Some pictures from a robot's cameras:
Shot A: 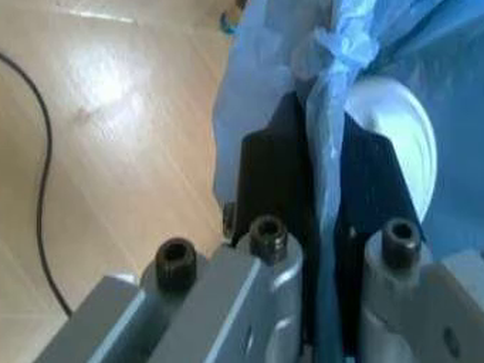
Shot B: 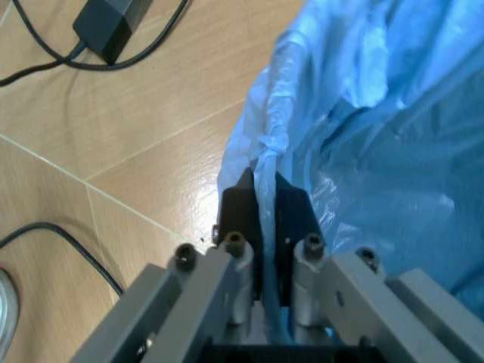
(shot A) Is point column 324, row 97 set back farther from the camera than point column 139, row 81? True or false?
false
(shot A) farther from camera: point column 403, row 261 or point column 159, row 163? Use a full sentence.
From the camera's viewpoint, the farther of point column 403, row 261 and point column 159, row 163 is point column 159, row 163.
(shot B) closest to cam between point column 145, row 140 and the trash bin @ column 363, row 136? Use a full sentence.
Of point column 145, row 140 and the trash bin @ column 363, row 136, the lower depth value goes to the trash bin @ column 363, row 136.
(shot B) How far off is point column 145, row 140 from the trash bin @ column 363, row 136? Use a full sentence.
The actual distance between the trash bin @ column 363, row 136 and point column 145, row 140 is close to 26.9 cm.
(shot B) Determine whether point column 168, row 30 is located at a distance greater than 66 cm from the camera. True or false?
false
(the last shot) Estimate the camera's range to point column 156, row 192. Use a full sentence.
Relative to the camera, point column 156, row 192 sits at a depth of 32.7 cm.
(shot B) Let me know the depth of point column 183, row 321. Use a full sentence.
The estimated depth of point column 183, row 321 from the camera is 6.3 cm.
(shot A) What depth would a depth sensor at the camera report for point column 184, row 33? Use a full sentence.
Point column 184, row 33 appears at a camera distance of 84.1 cm.
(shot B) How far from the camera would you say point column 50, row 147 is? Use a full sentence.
The camera sees point column 50, row 147 at a depth of 33.3 cm.
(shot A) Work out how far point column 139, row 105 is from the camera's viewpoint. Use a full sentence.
The depth of point column 139, row 105 is 83.2 cm.
